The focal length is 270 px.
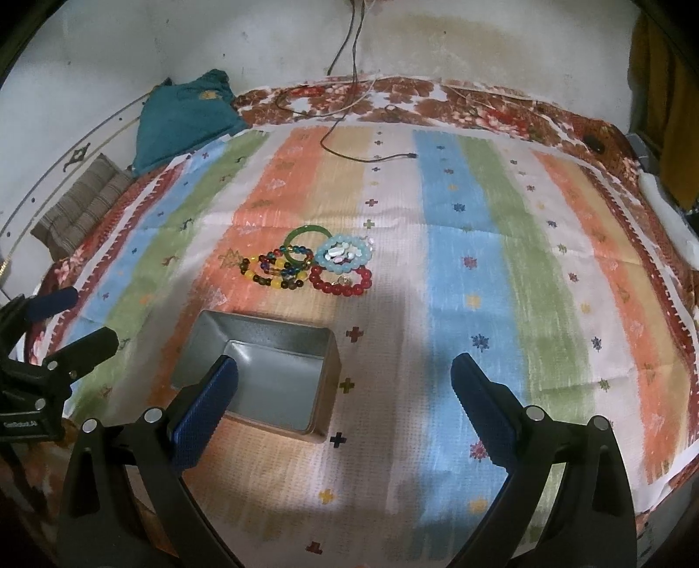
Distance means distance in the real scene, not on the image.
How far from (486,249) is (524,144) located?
1.666 ft

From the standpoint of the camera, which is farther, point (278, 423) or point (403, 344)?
point (403, 344)

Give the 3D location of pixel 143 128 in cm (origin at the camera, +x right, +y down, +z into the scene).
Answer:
(-76.7, -59.0, 65.2)

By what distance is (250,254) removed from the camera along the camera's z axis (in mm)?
368

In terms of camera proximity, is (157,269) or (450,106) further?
(450,106)

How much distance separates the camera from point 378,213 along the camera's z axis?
39.8 cm

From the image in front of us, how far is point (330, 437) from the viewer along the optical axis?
0.724 ft

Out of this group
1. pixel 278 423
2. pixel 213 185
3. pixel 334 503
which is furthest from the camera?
pixel 213 185

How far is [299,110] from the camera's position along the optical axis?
71.5cm

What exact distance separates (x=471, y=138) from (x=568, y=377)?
1.970 feet

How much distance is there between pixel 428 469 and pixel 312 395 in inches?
5.14

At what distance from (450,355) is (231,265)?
1.003 ft

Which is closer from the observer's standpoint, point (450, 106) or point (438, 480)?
point (438, 480)

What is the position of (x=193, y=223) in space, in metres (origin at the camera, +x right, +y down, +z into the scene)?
(-0.284, -0.116, 0.426)

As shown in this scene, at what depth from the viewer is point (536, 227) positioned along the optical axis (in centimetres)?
36.5

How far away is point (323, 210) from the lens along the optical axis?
0.415 meters

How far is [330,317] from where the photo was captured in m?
0.304

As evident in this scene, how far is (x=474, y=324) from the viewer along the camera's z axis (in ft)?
0.915

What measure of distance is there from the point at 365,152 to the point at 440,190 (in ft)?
0.643

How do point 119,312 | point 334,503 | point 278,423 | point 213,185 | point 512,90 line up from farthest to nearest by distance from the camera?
point 512,90 > point 213,185 > point 119,312 > point 278,423 > point 334,503

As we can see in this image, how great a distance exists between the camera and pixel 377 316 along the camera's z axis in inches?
11.71

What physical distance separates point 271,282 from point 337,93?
775 millimetres

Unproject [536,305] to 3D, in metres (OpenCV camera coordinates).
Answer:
(0.242, 0.025, 0.285)
